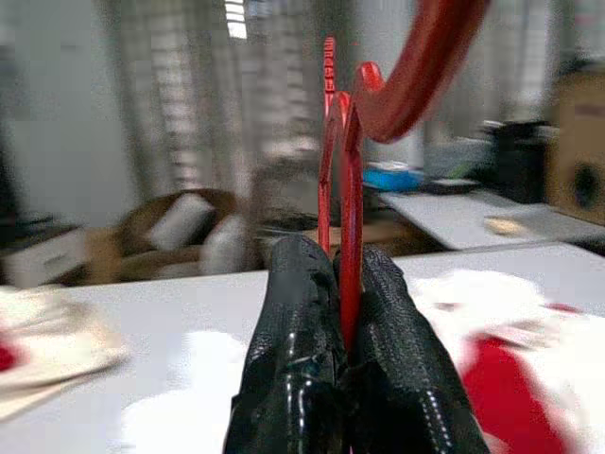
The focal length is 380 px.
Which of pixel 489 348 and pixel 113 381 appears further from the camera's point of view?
pixel 113 381

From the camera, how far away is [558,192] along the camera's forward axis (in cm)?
93.7

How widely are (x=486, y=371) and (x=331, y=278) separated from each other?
32.9 centimetres

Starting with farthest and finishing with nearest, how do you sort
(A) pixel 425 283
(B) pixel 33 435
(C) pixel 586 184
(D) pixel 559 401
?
1. (C) pixel 586 184
2. (A) pixel 425 283
3. (B) pixel 33 435
4. (D) pixel 559 401

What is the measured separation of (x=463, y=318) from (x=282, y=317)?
39.8 cm

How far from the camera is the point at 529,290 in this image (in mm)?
505

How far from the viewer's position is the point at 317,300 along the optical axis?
67 mm

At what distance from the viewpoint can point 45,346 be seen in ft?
1.81

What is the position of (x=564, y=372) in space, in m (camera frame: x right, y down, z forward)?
(0.235, 0.130, 0.342)

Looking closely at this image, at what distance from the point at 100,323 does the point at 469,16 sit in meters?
0.69

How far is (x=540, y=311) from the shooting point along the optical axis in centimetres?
42.4

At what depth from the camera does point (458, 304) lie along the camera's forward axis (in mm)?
454

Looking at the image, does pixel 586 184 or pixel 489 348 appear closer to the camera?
pixel 489 348

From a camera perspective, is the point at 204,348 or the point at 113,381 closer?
the point at 204,348

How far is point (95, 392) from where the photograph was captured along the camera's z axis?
1.476 ft

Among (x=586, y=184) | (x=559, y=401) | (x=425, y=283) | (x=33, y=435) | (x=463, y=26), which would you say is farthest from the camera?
(x=586, y=184)

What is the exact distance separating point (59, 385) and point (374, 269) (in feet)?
1.73

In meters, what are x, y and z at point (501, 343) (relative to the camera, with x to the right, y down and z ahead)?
(0.197, 0.116, 0.377)

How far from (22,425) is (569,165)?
1.10 meters

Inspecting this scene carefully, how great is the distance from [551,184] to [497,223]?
228mm

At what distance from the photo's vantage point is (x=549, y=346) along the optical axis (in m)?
0.37

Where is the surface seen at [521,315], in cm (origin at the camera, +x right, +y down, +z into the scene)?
(24.0, 9.8, 41.7)

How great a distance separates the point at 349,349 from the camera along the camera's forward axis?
0.216ft
